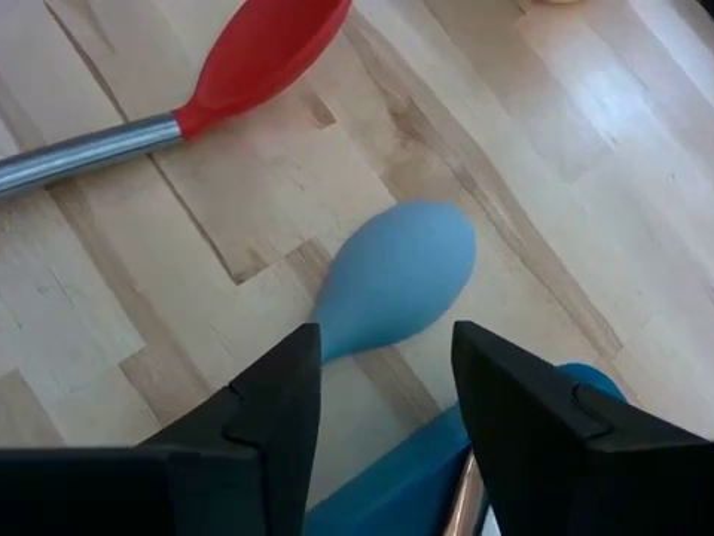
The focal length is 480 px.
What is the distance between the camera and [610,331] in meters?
0.251

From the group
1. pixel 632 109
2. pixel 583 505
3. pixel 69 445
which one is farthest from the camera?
pixel 632 109

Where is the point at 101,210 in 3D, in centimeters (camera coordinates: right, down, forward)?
(-11.1, -2.5, 20.9)

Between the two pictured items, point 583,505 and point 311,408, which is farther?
point 311,408

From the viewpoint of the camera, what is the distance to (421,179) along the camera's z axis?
0.248 m

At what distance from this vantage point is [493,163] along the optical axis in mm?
260

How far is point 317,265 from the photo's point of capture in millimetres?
225

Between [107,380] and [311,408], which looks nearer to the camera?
[311,408]

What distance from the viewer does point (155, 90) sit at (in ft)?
0.747

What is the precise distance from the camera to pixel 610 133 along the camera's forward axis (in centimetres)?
28.3

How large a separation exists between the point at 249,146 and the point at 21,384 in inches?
5.45

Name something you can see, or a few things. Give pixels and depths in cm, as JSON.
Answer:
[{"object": "pale-blue spoon", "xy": [397, 274], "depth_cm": 22.1}]

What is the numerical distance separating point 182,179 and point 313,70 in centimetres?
8.9

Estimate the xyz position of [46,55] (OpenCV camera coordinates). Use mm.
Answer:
(-144, -98, 220)

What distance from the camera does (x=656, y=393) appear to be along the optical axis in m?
0.248

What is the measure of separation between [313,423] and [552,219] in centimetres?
20.8

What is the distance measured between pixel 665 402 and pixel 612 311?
0.172 feet

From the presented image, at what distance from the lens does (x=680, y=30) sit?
31.7 centimetres
